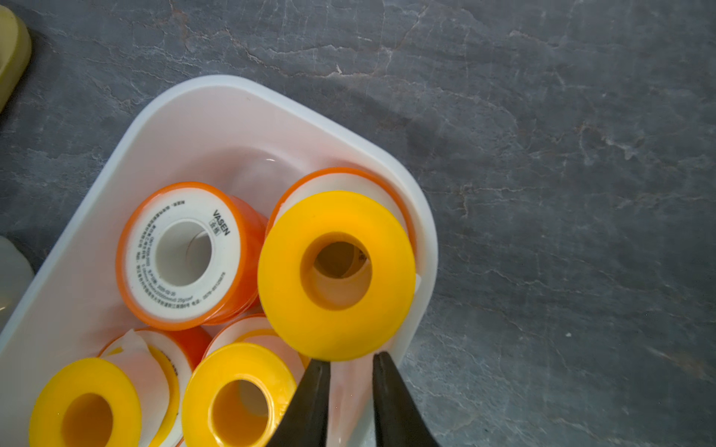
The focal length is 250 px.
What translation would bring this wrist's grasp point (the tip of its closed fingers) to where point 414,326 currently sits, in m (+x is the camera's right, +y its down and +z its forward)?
(0.026, -0.011, 0.007)

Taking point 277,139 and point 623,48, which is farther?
point 623,48

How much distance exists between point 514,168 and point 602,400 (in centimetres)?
14.0

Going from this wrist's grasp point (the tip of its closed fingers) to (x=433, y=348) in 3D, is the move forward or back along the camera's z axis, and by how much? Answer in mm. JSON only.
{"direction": "forward", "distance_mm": 66}

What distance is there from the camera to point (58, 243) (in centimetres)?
12.1

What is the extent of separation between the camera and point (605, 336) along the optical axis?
153 millimetres

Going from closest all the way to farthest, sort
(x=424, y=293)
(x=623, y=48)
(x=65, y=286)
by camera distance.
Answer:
(x=424, y=293), (x=65, y=286), (x=623, y=48)

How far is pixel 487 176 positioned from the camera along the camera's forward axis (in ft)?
0.564

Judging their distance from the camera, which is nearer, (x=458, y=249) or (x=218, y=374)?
(x=218, y=374)

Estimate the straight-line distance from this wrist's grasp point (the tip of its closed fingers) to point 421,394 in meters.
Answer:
0.092

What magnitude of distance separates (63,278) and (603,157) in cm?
32.2

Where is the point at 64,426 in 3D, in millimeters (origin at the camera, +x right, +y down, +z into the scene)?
(-142, 95, 124)

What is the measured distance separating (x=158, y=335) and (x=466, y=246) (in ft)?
0.650

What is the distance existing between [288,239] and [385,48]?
0.169m

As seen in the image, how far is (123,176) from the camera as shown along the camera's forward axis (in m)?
0.128

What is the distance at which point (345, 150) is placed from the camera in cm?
11.9

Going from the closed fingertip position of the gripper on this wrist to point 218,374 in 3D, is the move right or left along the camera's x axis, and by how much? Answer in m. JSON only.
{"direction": "left", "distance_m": 0.063}

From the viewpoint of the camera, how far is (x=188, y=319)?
121 millimetres

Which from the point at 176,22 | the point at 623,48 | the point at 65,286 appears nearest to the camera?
the point at 65,286

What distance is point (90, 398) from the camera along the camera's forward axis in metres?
0.127

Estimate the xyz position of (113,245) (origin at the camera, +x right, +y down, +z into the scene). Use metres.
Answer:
(-0.131, 0.012, 0.139)

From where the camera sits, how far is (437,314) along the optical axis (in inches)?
6.42

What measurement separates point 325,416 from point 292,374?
0.146ft

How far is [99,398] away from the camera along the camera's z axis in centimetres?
12.9

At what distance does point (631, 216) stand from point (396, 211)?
164 millimetres

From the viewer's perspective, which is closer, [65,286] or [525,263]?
[65,286]

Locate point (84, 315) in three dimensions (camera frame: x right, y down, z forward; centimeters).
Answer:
(-15.2, 5.0, 14.3)
